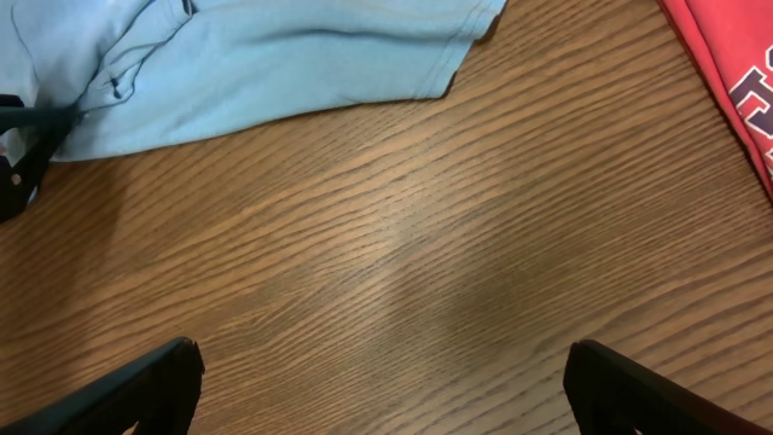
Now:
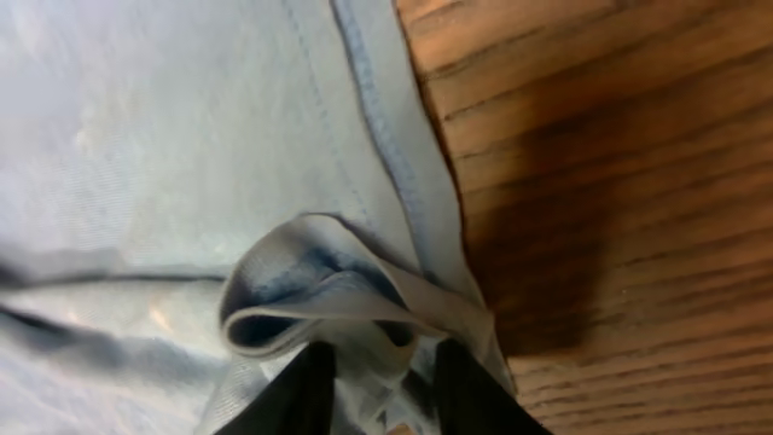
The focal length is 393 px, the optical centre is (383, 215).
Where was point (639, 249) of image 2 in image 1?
[428, 213]
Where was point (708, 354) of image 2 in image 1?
[457, 247]
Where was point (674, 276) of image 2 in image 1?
[440, 220]
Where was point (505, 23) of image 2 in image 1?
[380, 151]
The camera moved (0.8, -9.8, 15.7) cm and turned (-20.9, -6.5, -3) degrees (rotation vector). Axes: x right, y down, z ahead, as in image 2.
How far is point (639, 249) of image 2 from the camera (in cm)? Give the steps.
Match in image 1: (428, 213)
Lens distortion: small
With the camera's turn undone = (428, 213) rotated by (20.9, 6.5, 3) degrees = (483, 65)
Disparity in y = 65 - 249 = -184 px
Pixels from centre = 65 - 215 = -150 px
Depth = (focal length * move down - pixels from centre * move ahead) / disparity = (393 * (-9.8) - (-150) * 15.7) / (-184) = (-3851.4 - (-2355)) / (-184) = -1496.4 / (-184) = 8.1 cm
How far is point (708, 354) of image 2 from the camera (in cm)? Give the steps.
Match in image 1: (457, 247)
Lens distortion: small
With the camera's turn undone = (457, 247) rotated by (20.9, 6.5, 3) degrees = (511, 105)
Disparity in y = 105 - 354 = -249 px
Pixels from centre = 105 - 215 = -110 px
Depth = (focal length * move down - pixels from centre * move ahead) / disparity = (393 * (-9.8) - (-110) * 15.7) / (-249) = (-3851.4 - (-1727)) / (-249) = -2124.4 / (-249) = 8.5 cm
